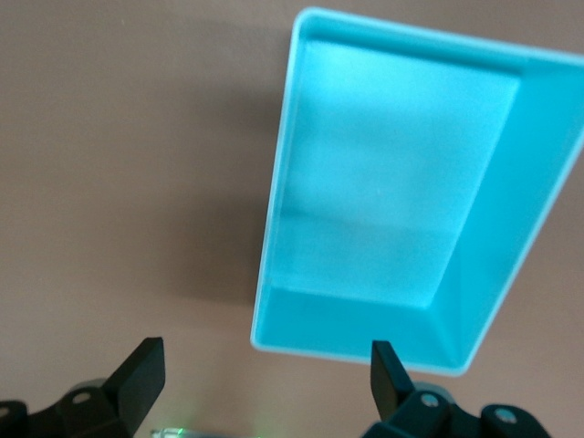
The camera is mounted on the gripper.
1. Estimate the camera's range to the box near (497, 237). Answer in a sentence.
Looking through the camera, the box near (497, 237) is about 35.6 centimeters away.
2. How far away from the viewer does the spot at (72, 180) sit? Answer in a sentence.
The camera sees the spot at (72, 180) at a depth of 40.4 centimeters.
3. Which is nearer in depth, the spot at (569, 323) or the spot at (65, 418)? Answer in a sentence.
In this photo, of the spot at (569, 323) and the spot at (65, 418), the one closer to the camera is the spot at (65, 418).
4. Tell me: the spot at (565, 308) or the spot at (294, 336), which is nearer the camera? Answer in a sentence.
For the spot at (565, 308) versus the spot at (294, 336), closer to the camera is the spot at (294, 336).
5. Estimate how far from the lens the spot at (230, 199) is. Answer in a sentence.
The spot at (230, 199) lies at roughly 41.2 centimeters from the camera.
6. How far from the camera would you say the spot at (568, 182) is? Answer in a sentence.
In this image, the depth of the spot at (568, 182) is roughly 40.1 centimeters.
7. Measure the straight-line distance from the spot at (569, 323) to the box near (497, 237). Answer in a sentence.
The spot at (569, 323) and the box near (497, 237) sit about 25.0 centimeters from each other.
